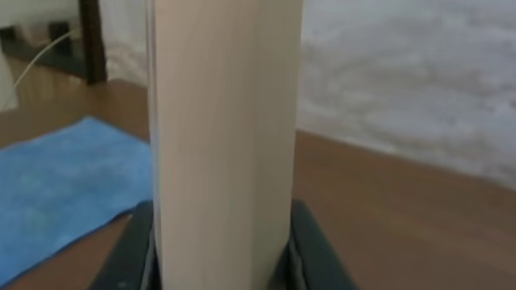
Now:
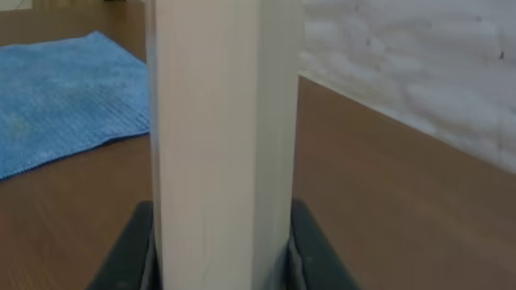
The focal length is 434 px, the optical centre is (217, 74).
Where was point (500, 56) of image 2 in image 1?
[431, 79]
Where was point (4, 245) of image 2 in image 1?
out of view
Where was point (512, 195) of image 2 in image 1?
[465, 194]
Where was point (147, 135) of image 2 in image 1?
[149, 203]
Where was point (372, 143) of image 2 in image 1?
[344, 172]
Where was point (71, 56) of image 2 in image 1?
[69, 144]
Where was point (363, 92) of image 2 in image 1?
[331, 128]
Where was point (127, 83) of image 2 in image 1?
[124, 160]
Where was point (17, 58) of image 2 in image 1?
[21, 156]
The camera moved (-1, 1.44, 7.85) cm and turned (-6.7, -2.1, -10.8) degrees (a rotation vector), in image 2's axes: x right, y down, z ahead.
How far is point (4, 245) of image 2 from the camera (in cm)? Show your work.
In image 1: out of view, so can't triangulate
Depth by eye ≈ 29.6 cm
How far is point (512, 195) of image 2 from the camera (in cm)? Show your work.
In image 1: (465, 194)
Lens distortion: small
Corrected for the turn = (465, 194) rotated by (6.7, 2.1, 10.8) degrees = (456, 188)
Shift in x = 456 - 512 = -56 px
Pixels from centre = 456 - 217 = 239 px
Depth = (focal length · move right - pixels from centre · move ahead) / shift = (434 · (-1) - 239 · 7.85) / (-56) = (-434 - 1876.15) / (-56) = -2310.15 / (-56) = 41.3 cm
